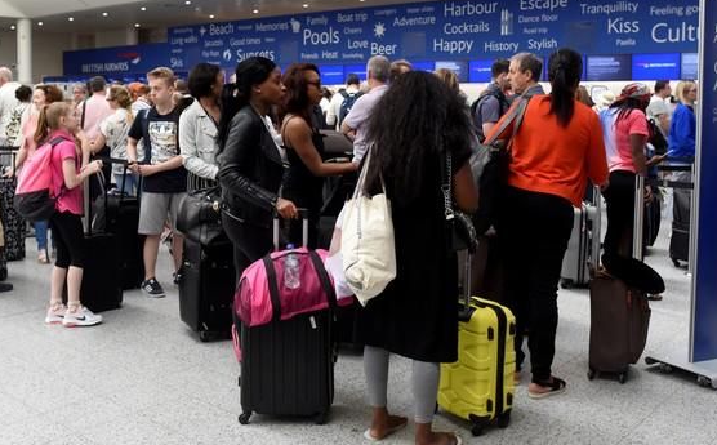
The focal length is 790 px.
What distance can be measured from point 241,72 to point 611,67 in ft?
34.1

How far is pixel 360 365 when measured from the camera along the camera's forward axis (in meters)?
4.13

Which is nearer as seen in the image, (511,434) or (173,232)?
(511,434)

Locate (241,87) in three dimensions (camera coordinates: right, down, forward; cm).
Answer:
(-54, -63, 365)

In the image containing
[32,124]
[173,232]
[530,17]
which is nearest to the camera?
[173,232]

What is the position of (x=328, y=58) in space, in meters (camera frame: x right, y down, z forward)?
(-0.65, -3.51, 16.89)

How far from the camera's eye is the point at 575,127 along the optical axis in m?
3.56

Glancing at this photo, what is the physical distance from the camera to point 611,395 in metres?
3.74

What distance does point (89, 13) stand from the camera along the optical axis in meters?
19.7

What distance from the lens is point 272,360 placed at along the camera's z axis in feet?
10.7

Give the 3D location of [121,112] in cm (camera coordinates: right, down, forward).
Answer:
(-197, -91, 652)

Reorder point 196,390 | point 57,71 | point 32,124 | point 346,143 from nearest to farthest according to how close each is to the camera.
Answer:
point 196,390, point 346,143, point 32,124, point 57,71

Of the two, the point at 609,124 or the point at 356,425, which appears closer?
the point at 356,425

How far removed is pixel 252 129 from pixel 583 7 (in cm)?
1088

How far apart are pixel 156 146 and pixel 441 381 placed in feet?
9.12

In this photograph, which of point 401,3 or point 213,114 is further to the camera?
point 401,3

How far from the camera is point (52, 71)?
25971 millimetres

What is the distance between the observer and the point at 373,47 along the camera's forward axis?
52.9 feet

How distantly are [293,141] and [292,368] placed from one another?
3.57ft

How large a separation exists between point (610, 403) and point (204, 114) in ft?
9.14

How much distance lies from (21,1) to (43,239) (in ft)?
49.7

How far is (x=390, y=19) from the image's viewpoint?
51.7ft

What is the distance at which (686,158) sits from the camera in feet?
25.7
